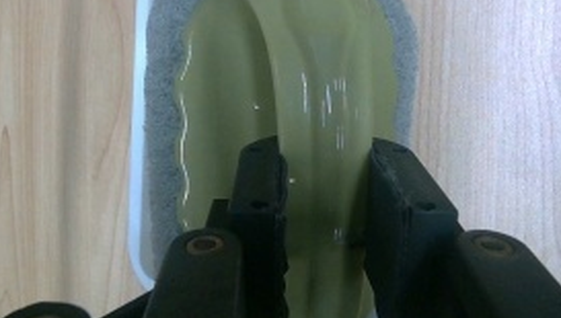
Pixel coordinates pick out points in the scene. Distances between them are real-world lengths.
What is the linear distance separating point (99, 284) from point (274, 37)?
196 mm

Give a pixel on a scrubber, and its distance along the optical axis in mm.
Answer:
[298, 48], 98 mm

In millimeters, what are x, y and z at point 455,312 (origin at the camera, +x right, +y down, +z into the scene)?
(29, 25, 72)

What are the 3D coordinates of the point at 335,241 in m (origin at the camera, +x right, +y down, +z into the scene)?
(0.012, 0.018, 0.099)

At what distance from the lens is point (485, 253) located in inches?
2.76

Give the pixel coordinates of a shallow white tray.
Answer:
[138,122]

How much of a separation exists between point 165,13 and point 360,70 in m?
0.06

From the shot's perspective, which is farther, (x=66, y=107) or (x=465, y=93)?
(x=66, y=107)

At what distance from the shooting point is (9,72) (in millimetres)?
245

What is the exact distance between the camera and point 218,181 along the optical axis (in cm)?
12.1

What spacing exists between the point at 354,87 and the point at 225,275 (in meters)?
0.05

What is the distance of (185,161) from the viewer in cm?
12.2

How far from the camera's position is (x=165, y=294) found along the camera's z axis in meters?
0.06

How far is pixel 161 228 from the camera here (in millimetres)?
143

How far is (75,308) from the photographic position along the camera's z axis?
63 millimetres

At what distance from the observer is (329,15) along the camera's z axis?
0.328 feet

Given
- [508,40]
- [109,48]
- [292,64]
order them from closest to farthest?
[292,64]
[508,40]
[109,48]

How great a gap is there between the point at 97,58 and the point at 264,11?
0.540 feet

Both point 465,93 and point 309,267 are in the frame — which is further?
point 465,93
